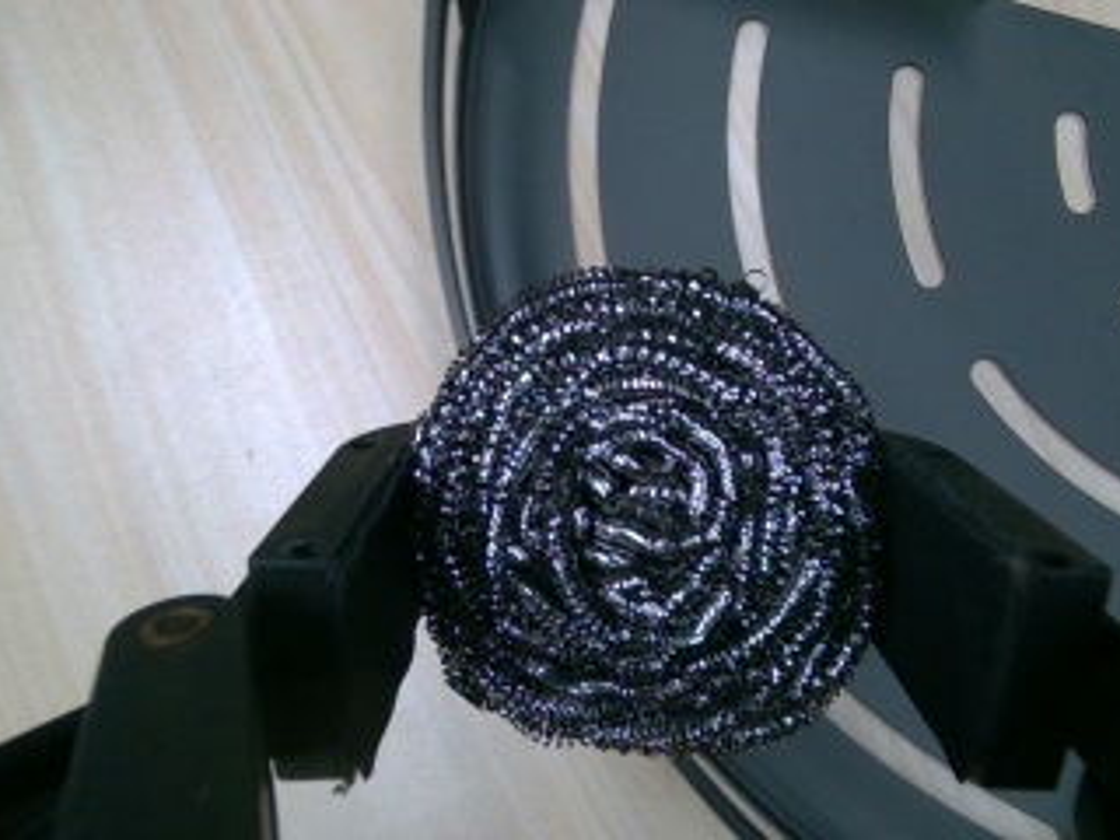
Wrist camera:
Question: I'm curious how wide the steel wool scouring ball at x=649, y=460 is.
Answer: About 4 centimeters.

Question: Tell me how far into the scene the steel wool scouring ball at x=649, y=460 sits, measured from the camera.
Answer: The camera is 7 centimeters from the steel wool scouring ball at x=649, y=460.

